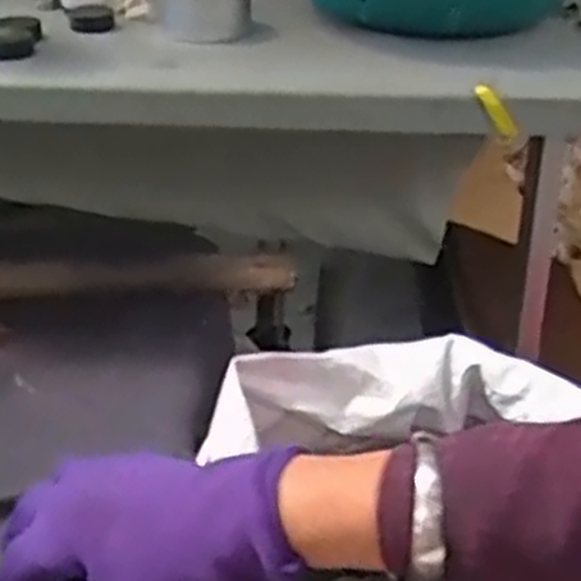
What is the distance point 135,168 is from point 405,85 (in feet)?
0.87

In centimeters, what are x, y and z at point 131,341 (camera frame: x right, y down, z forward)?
(-12.0, 3.7, 71.2)

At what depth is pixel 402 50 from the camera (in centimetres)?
63.1

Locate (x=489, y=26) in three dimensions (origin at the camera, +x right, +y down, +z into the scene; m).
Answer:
(0.139, -0.185, 0.646)

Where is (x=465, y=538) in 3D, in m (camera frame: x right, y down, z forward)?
(0.069, 0.098, 0.391)

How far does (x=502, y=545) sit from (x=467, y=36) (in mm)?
385

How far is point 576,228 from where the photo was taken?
1331mm

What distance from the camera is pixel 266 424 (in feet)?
1.91

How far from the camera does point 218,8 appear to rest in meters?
0.64

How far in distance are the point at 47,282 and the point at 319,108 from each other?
250 mm

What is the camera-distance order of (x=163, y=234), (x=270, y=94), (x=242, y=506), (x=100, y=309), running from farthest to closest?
(x=163, y=234) > (x=100, y=309) > (x=270, y=94) > (x=242, y=506)

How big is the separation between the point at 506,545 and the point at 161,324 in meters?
0.39

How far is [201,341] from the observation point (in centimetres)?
72.0

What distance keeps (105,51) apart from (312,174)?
19.1 centimetres

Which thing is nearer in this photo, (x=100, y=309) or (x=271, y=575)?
(x=271, y=575)

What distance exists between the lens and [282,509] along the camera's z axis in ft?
1.34

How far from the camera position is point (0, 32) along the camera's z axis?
630 mm

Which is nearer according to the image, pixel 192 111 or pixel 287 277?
pixel 192 111

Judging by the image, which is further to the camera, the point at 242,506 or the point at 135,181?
the point at 135,181

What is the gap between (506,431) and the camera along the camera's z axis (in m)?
0.40

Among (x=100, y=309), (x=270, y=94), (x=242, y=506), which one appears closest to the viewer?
(x=242, y=506)

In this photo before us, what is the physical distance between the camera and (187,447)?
0.58 m

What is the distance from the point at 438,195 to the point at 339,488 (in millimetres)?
377
